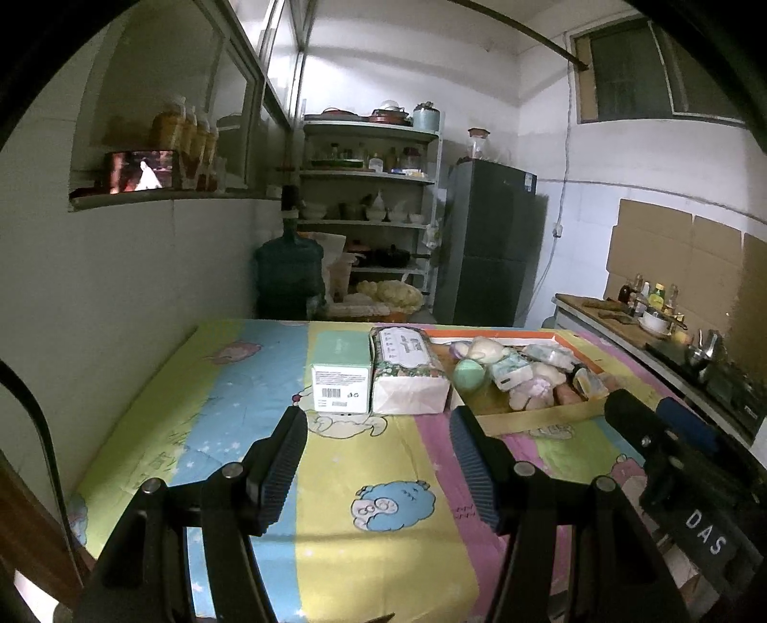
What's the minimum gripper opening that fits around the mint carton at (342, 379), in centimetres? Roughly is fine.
6 cm.
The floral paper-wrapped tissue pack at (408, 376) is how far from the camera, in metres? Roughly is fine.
0.31 m.
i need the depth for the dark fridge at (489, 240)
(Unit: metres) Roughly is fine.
1.97 m.
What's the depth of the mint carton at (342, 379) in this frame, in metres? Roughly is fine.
0.31 m.
